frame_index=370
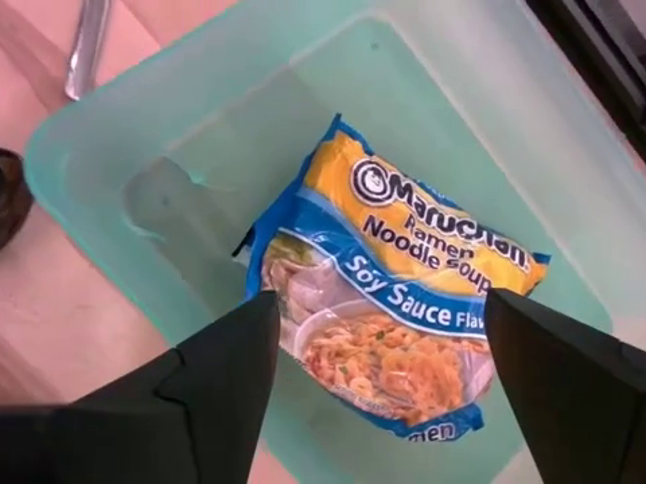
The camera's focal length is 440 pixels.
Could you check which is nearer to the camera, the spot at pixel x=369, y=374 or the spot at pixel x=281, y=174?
spot at pixel x=369, y=374
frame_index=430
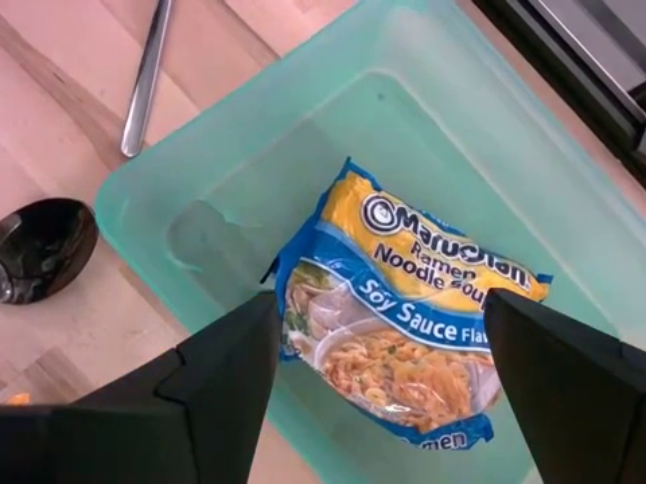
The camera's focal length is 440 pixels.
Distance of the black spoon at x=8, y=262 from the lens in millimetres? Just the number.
208
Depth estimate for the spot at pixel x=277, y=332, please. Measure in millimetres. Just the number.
100
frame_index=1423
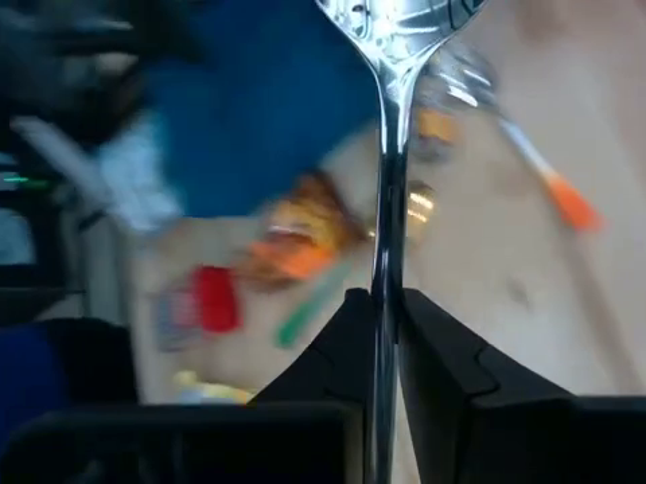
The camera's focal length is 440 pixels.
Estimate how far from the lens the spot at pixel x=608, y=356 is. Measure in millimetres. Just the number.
258
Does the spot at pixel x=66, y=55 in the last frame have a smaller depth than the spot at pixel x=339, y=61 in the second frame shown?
no
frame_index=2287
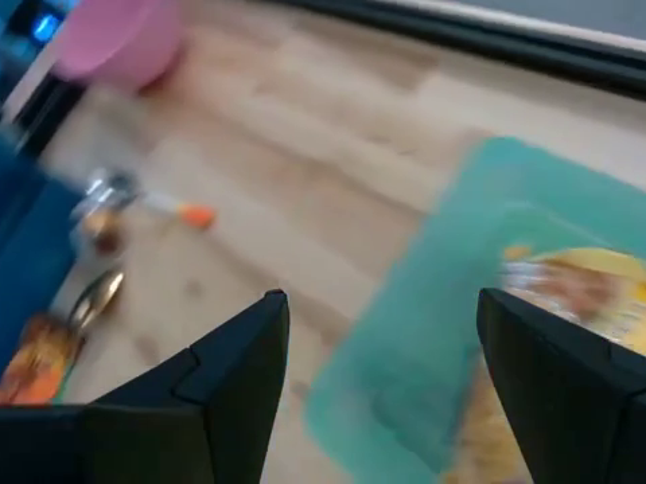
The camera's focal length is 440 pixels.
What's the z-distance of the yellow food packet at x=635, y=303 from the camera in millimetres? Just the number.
177
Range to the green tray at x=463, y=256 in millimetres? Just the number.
280
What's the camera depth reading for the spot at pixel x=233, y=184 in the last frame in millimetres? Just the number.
405
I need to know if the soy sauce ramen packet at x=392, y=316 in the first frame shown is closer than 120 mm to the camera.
no
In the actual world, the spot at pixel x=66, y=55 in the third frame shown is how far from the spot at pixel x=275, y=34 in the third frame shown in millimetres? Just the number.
238
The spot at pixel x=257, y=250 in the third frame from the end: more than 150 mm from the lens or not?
yes
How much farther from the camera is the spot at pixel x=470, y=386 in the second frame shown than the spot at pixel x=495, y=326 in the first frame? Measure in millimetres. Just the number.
91
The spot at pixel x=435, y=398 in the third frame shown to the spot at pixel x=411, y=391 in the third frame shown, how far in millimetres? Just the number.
17
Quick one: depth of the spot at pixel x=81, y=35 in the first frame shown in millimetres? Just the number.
204
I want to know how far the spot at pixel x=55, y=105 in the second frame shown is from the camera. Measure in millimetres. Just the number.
240
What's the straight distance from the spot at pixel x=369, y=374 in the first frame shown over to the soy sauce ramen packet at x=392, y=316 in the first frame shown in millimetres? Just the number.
25
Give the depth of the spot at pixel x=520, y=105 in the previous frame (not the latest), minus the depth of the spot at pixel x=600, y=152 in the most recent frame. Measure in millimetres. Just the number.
46
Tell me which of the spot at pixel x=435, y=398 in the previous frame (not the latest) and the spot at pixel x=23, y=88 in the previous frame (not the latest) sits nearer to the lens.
spot at pixel x=435, y=398 in the previous frame (not the latest)
